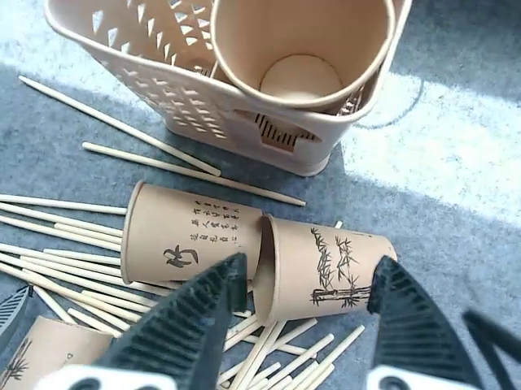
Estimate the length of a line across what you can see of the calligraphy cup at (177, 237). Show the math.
Real size: about 8.6 cm
Opposite edges: (124, 230), (259, 250)
Size in the image = sqrt((259 - 124)^2 + (250 - 230)^2) = 136 px
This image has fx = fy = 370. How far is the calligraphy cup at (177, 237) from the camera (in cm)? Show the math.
Distance from the camera = focal length * real size / size in the image = 370 * 8.6 / 136 = 23.4 cm
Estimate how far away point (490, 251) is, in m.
0.296
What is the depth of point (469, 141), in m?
0.305
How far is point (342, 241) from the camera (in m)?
0.240
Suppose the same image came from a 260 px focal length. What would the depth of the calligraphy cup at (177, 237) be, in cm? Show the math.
Distance from the camera = focal length * real size / size in the image = 260 * 8.6 / 136 = 16.4 cm
